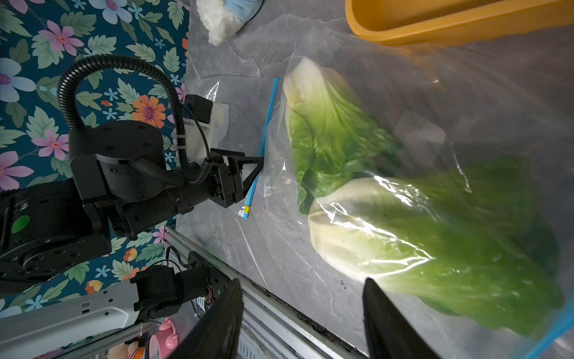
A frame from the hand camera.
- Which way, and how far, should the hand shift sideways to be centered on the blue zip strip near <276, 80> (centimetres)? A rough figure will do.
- Just about 4cm left.
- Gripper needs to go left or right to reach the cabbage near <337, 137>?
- Right, I think.
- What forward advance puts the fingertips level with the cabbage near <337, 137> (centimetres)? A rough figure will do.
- Something like 11cm.
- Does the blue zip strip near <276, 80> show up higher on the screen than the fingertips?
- Yes.
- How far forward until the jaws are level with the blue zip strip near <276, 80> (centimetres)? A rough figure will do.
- Roughly 35cm ahead of the tips.
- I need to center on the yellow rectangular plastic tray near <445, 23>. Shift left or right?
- Right, as far as I can tell.
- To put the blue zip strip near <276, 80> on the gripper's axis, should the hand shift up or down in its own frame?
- Move the gripper up.
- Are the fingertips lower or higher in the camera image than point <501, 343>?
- The fingertips are higher in the camera image.
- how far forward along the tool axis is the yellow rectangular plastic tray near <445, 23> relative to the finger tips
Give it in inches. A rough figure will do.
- 5in or so.
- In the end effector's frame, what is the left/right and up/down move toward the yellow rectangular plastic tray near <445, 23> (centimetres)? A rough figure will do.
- It's 12cm right and 12cm up.
